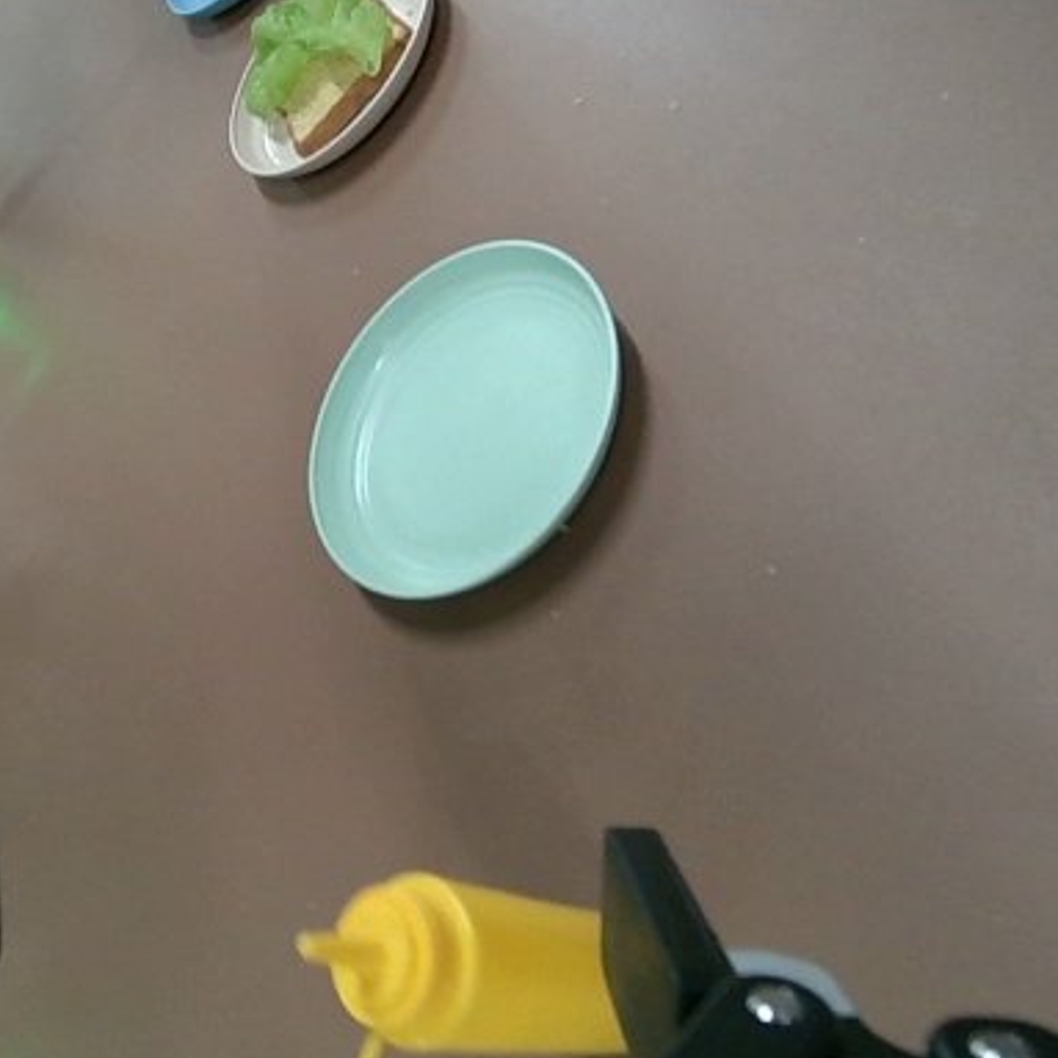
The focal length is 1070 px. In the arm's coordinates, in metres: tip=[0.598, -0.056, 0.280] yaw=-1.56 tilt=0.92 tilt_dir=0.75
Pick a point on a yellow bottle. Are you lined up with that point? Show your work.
Yellow bottle: at (448, 968)
Where the gripper would land if lowered straight down: (906, 948)
Error right in the picture ≈ -0.083 m
Error up in the picture ≈ -0.005 m
Picture right, in the arm's axes = (cos(yaw), sin(yaw)) = (cos(-1.56), sin(-1.56)) = (0.011, -1.000)
Picture up, in the arm's axes = (-sin(yaw), cos(yaw)) = (1.000, 0.011)
Move = error right × picture right + error up × picture up = -0.083 × (0.011, -1.000) + (-0.005) × (1.000, 0.011) = (-0.006, 0.083) m
New position = tip + move = (0.598, -0.056) + (-0.006, 0.083) = (0.592, 0.027) m
Length of the move = √((-0.006)² + 0.083²) = 0.083 m
Lined up (within 0.02 m)? 0.083 ≥ 0.02, so no
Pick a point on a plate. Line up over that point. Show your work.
Plate: at (468, 415)
Where the gripper would land if lowered straight down: (906, 948)
Error right in the picture ≈ -0.159 m
Error up in the picture ≈ 0.272 m
Picture right, in the arm's axes = (cos(yaw), sin(yaw)) = (cos(-1.56), sin(-1.56)) = (0.011, -1.000)
Picture up, in the arm's axes = (-sin(yaw), cos(yaw)) = (1.000, 0.011)
Move = error right × picture right + error up × picture up = -0.159 × (0.011, -1.000) + 0.272 × (1.000, 0.011) = (0.270, 0.162) m
New position = tip + move = (0.598, -0.056) + (0.270, 0.162) = (0.868, 0.106) m
Length of the move = √(0.270² + 0.162²) = 0.315 m
Lined up before the move (within 0.02 m)? 0.315 ≥ 0.02, so no
